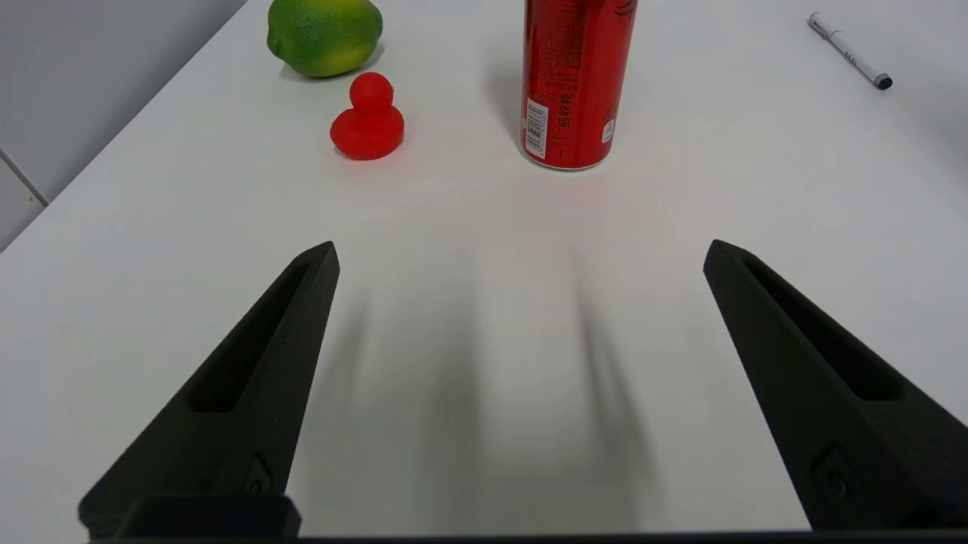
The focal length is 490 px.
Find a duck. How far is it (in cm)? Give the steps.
Location: (366, 120)
Edge pixels: (353, 159), (390, 84)
Size in the image = √((390 - 353)² + (159 - 84)²) = 84 px
Actual size ≈ 5.1 cm
Distance = focal length · actual size / size in the image = 490 · 5.1 / 84 = 29.8 cm
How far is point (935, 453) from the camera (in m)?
0.07
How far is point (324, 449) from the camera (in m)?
0.18
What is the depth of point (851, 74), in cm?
38.4
